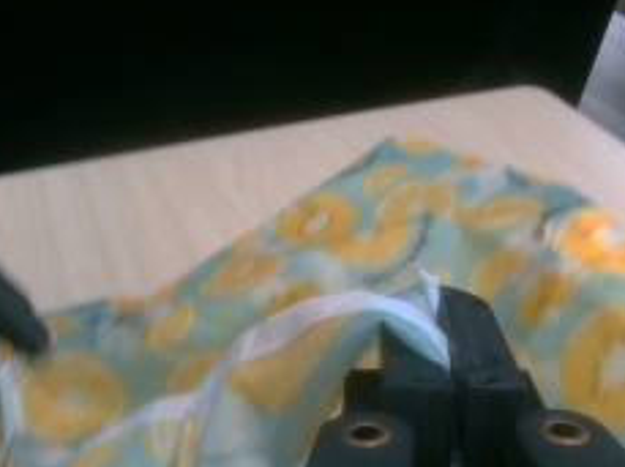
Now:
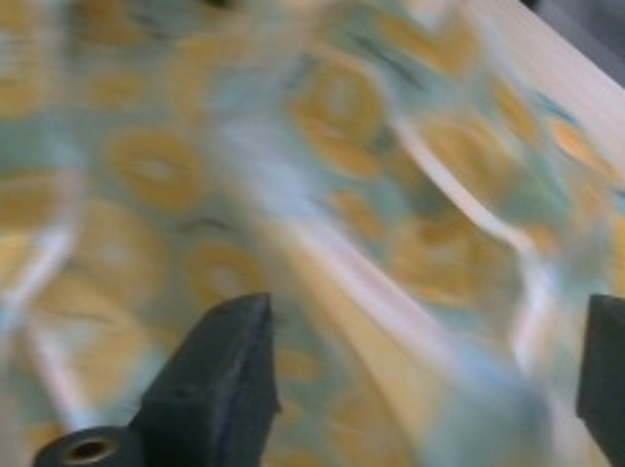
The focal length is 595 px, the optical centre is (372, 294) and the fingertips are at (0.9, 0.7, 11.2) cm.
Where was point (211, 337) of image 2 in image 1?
[391, 457]
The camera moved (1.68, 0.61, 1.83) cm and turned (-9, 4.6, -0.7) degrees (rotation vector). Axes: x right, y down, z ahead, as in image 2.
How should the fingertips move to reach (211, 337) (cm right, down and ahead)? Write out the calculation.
In image 1: (391, 457)
Lens distortion: small
Corrected for the turn = (391, 457) rotated by (9, -4.6, 0.7) degrees = (342, 360)
Parallax in x = 342 - 211 = 131 px
Pixels from centre = 342 - 372 = -30 px
Depth = (focal length * move right - pixels from centre * move ahead) / parallax = (595 * 1.68 - (-30) * 1.83) / 131 = (999.6 - (-54.9)) / 131 = 1054.5 / 131 = 8.0 cm
Right of the camera = (x - centre x) * depth / focal length = (211 - 372) * 8.0 / 595 = -2.2 cm
Down from the camera = (y - centre y) * depth / focal length = (337 - 294) * 8.0 / 595 = 0.6 cm
From the fingertips = (right, down, depth) - fingertips = (-2.2, 0.6, 8.0) - (0.9, 0.7, 11.2) = (-3.1, -0.1, -3.2) cm
If I closed now, would that point be between the fingertips? maybe
